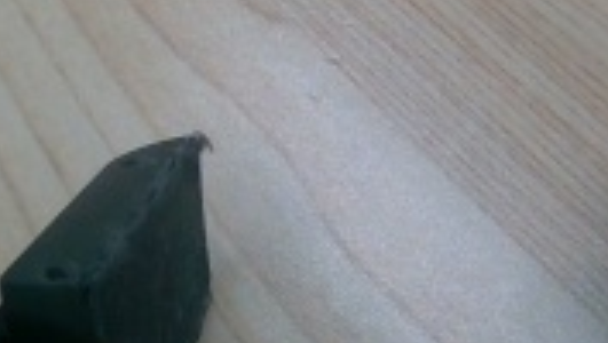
From where the picture was taken, the spot at pixel (286, 162) is about 12 centimeters away.
The distance from the camera to the spot at pixel (575, 66) is 12 centimeters.
From the look of it, the spot at pixel (383, 77) is 12 centimeters from the camera.
Measured from the camera, the spot at pixel (503, 5) is 13 centimeters away.
The spot at pixel (503, 5) lies at a distance from the spot at pixel (286, 162) of about 5 centimeters.
In the real scene, the spot at pixel (575, 66) and the spot at pixel (455, 114) are separated by 2 centimeters, point to point.
The distance between the lens and the spot at pixel (458, 162) is 11 centimeters.
From where the picture was taken, the spot at pixel (455, 114) is about 12 centimeters away.
